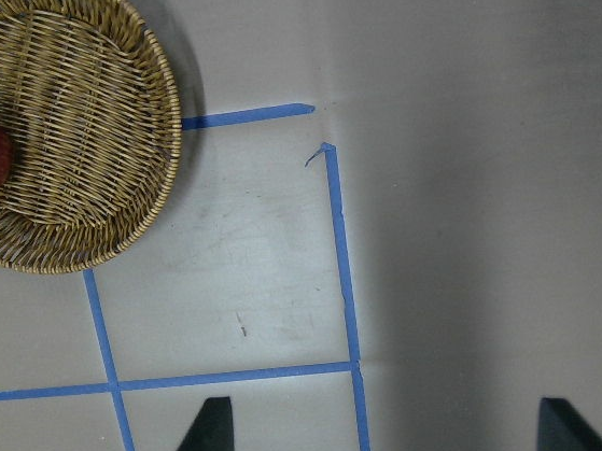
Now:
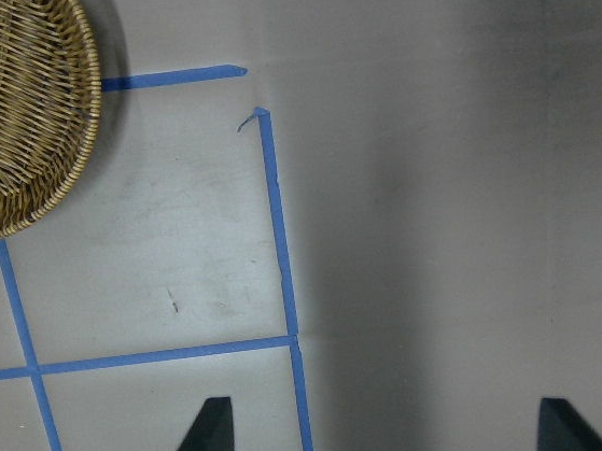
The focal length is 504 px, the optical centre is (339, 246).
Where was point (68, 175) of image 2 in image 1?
[150, 211]
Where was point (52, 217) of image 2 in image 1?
[133, 247]
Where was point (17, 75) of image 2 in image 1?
[106, 117]
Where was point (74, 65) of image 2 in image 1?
[157, 107]
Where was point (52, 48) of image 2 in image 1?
[136, 92]
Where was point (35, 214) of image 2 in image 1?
[120, 246]
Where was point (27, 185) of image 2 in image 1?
[112, 217]
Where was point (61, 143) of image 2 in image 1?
[143, 179]
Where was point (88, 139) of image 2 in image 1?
[169, 177]
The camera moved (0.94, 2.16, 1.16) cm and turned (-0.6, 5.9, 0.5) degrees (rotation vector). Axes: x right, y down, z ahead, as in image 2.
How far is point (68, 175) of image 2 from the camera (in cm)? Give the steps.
Match in image 1: (150, 211)
Lens distortion: small
With the camera's turn undone = (150, 211) rotated by (0.6, -5.9, -0.5) degrees = (88, 206)
Parallax in y = 206 - 175 = 31 px
Pixels from centre = 206 - 246 = -40 px
Depth = (focal length × move down - pixels from centre × move ahead) / parallax = (504 × 2.16 - (-40) × 1.16) / 31 = (1088.64 - (-46.4)) / 31 = 1135.04 / 31 = 36.6 cm
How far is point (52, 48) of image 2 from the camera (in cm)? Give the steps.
Match in image 1: (136, 92)
Lens distortion: small
With the camera's turn undone = (136, 92) rotated by (0.6, -5.9, -0.5) degrees = (71, 81)
Parallax in y = 81 - 48 = 33 px
Pixels from centre = 81 - 246 = -165 px
Depth = (focal length × move down - pixels from centre × move ahead) / parallax = (504 × 2.16 - (-165) × 1.16) / 33 = (1088.64 - (-191.4)) / 33 = 1280.04 / 33 = 38.8 cm
